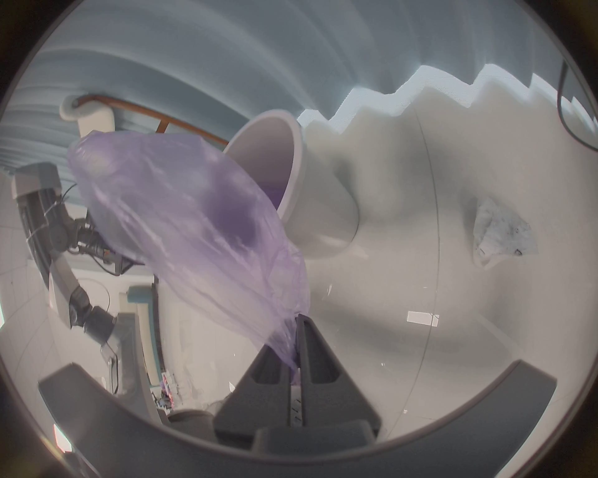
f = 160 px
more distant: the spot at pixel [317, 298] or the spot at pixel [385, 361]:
the spot at pixel [317, 298]
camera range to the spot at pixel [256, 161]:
26.9 centimetres
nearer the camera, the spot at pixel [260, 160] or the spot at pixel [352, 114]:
the spot at pixel [260, 160]
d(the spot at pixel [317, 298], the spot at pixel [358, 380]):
20.0 centimetres
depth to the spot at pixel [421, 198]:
25.1 centimetres
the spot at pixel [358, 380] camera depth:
25.1 centimetres
